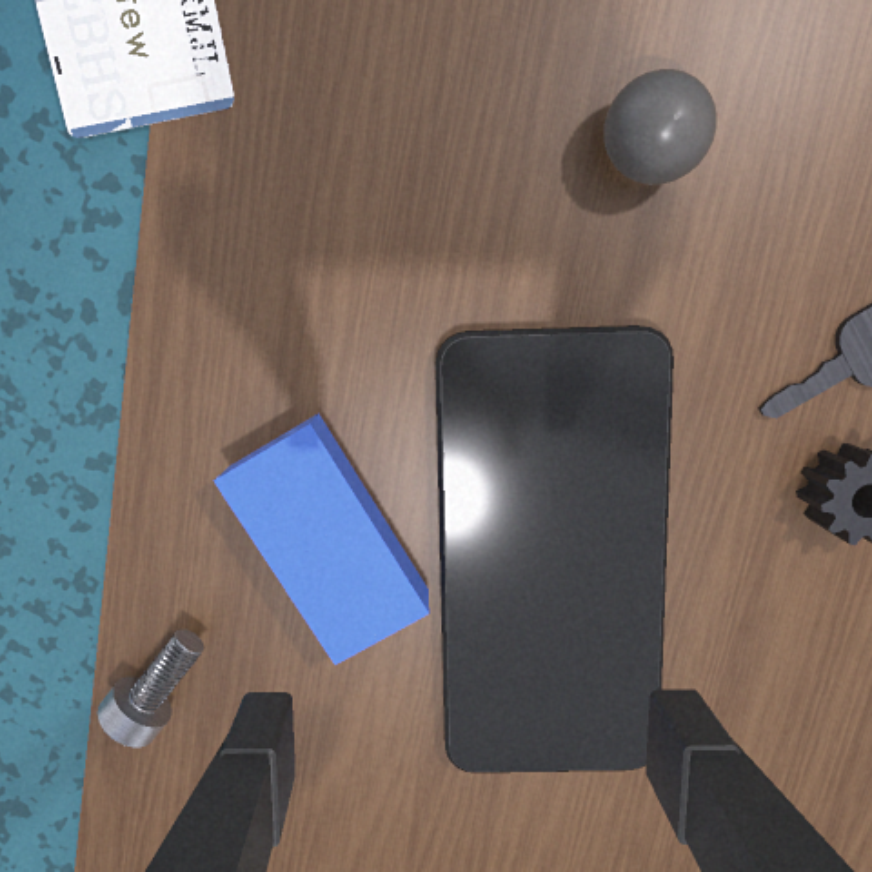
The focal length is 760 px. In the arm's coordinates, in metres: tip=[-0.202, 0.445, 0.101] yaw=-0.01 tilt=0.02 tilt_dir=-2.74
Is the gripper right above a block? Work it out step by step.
Block: pixel (326, 540)
Spot straight below the gripper: (447, 518)
Error right in the picture ~ -0.040 m
Error up in the picture ~ -0.003 m
Picture right, in the arm's axes = (cos(yaw), sin(yaw)) = (cos(-0.01), sin(-0.01)) = (1.000, -0.010)
Picture up, in the arm's axes = (-sin(yaw), cos(yaw)) = (0.010, 1.000)
Move = error right * picture right + error up * picture up = -0.040 * (1.000, -0.010) + (-0.003) * (0.010, 1.000) = (-0.040, -0.003) m
Target = tip + move = (-0.202, 0.445) + (-0.040, -0.003) = (-0.242, 0.442) m
Distance to move = sqrt((-0.040)**2 + (-0.003)**2) = 0.040 m
Lined up (within 0.02 m)? 0.040 >= 0.02, so no
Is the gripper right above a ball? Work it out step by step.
Ball: pixel (660, 126)
Spot straight below the gripper: (447, 518)
Error right in the picture ~ 0.057 m
Error up in the picture ~ 0.120 m
Picture right, in the arm's axes = (cos(yaw), sin(yaw)) = (cos(-0.01), sin(-0.01)) = (1.000, -0.010)
Picture up, in the arm's axes = (-sin(yaw), cos(yaw)) = (0.010, 1.000)
Move = error right * picture right + error up * picture up = 0.057 * (1.000, -0.010) + 0.120 * (0.010, 1.000) = (0.058, 0.119) m
Target = tip + move = (-0.202, 0.445) + (0.058, 0.119) = (-0.144, 0.564) m
Distance to move = sqrt(0.058**2 + 0.119**2) = 0.132 m
Lined up (within 0.02 m)? 0.132 >= 0.02, so no
